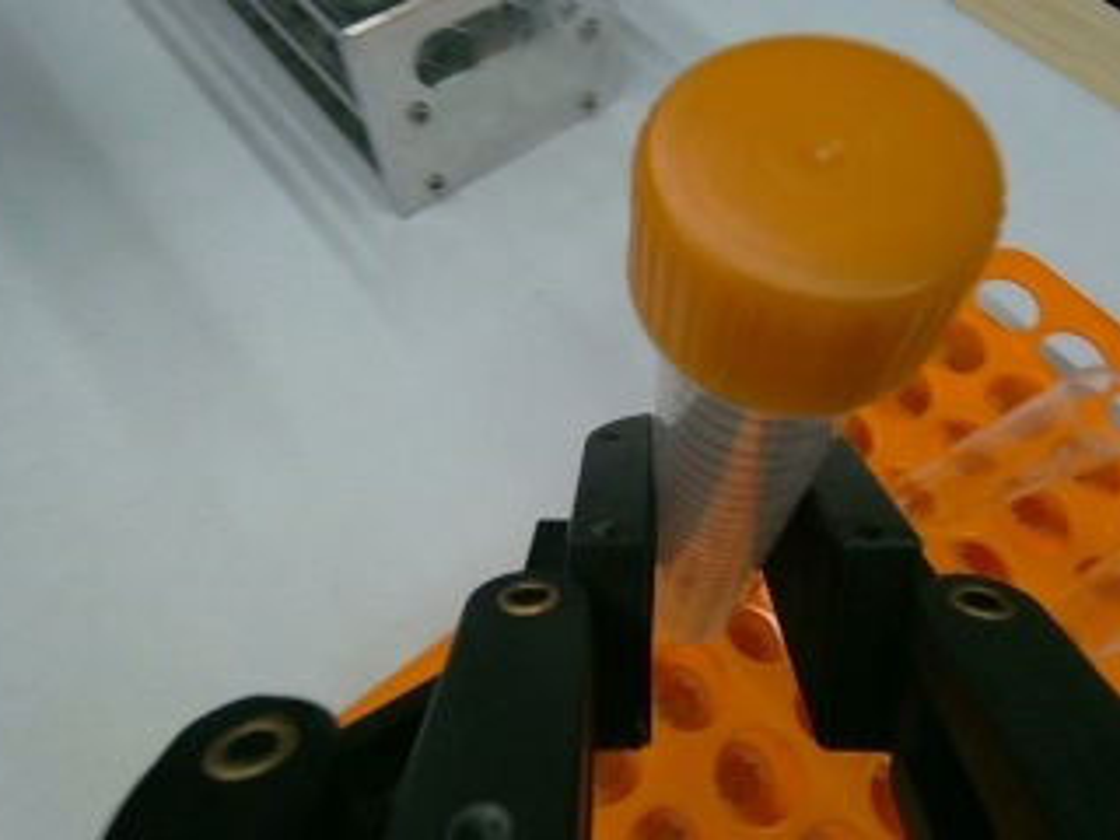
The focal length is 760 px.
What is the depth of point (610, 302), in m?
0.26
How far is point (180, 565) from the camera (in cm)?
21.5
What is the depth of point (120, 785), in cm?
19.0
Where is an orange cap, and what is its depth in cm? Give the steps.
Position in the image: (820, 183)
Endpoints: (636, 204), (987, 248)
Size in pixels = sqrt((987 - 636)^2 + (248 - 204)^2) = 354 px
True size: about 1.9 cm
Distance from the camera = focal length * true size / size in pixels = 760 * 1.9 / 354 = 4.1 cm
